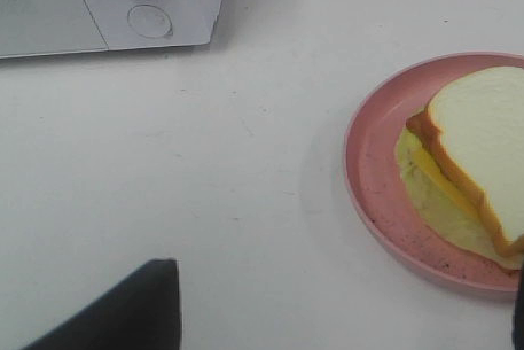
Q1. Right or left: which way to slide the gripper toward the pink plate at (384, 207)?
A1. Right.

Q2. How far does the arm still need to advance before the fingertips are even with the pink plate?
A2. Around 26.7 centimetres.

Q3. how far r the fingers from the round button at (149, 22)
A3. Around 43.6 centimetres.

